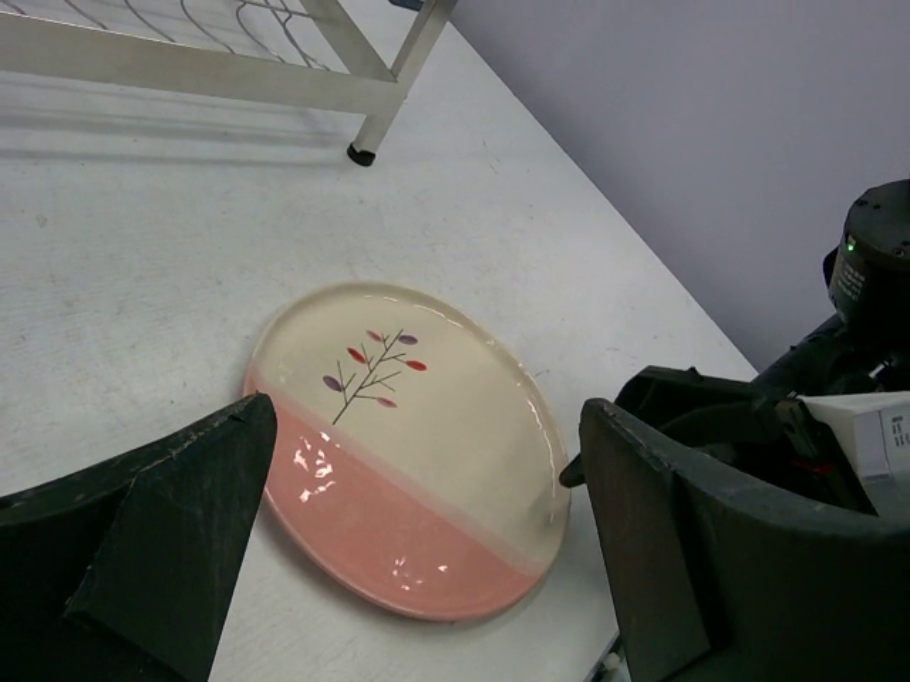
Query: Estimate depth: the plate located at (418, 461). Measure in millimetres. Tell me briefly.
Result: About 320 millimeters from the camera.
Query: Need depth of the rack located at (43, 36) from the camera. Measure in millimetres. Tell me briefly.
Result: Looks like 261 millimeters.
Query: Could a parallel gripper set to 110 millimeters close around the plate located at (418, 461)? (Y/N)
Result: N.
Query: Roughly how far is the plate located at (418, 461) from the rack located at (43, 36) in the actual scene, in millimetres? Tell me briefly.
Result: About 281 millimeters apart.
